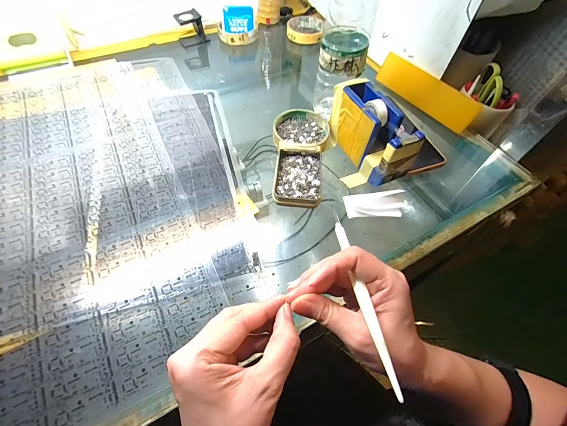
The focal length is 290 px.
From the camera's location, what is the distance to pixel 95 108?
444mm

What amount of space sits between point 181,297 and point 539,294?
61.73 inches

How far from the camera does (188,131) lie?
426 mm

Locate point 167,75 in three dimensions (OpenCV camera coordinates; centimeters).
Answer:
(-20.5, -24.3, 50.5)

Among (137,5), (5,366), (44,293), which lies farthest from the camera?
(137,5)

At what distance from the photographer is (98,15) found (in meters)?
0.56

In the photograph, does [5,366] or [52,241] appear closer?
[5,366]

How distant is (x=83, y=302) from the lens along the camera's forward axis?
0.28 metres

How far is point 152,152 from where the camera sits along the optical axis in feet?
1.31

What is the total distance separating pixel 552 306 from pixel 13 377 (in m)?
1.75

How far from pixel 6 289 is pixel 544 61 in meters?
0.75

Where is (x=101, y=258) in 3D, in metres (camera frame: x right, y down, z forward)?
(-0.193, 0.049, 0.305)

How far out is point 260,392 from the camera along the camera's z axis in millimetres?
176

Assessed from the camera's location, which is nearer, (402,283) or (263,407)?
(263,407)

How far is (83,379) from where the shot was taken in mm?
249

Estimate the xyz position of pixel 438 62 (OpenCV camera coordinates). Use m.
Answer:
(0.251, -0.244, 0.463)

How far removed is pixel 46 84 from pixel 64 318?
415 mm

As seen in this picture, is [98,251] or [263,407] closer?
[263,407]

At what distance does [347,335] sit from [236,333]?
81mm

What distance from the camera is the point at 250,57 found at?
0.65 metres

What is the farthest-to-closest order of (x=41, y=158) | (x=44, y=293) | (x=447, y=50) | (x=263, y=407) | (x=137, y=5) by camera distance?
(x=137, y=5) > (x=447, y=50) > (x=41, y=158) > (x=44, y=293) > (x=263, y=407)

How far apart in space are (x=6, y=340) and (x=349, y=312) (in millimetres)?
307

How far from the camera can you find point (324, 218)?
56.1 cm
